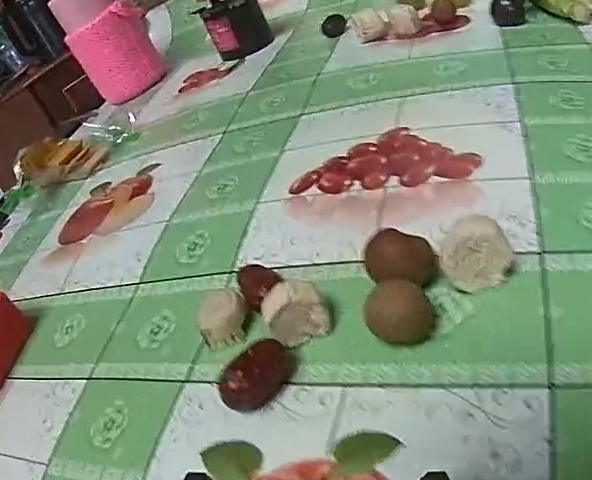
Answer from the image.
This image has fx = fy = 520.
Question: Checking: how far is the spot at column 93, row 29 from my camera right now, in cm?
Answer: Approximately 47.5 cm.

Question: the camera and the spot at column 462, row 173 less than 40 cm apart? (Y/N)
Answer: Y

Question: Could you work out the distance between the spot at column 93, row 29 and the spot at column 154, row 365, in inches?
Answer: 16.0 in or so.

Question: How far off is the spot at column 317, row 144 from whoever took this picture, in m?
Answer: It's about 0.297 m away.

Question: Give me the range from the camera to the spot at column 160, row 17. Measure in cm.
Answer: Its depth is about 64.1 cm.

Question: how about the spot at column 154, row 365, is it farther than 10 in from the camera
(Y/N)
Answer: N

